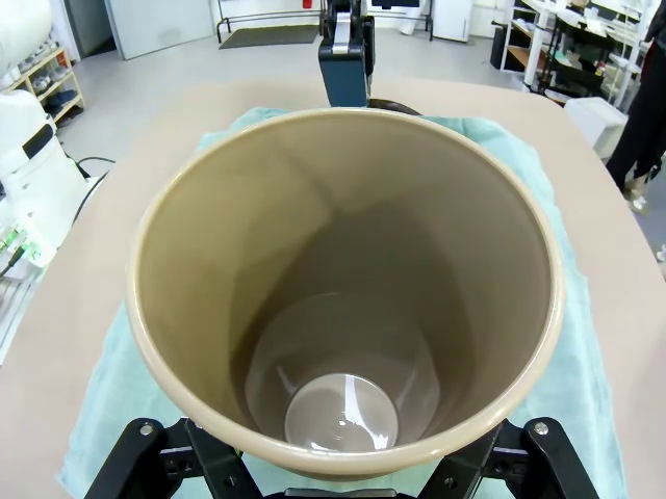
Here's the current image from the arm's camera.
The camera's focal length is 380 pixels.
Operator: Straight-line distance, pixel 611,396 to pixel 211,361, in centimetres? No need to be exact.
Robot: 25 centimetres
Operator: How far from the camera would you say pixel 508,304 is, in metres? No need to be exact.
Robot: 0.10 metres
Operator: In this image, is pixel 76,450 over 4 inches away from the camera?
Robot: yes
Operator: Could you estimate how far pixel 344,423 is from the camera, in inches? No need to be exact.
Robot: 6 inches
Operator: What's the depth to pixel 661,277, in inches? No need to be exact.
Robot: 10 inches
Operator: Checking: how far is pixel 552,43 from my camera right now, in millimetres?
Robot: 1860 millimetres
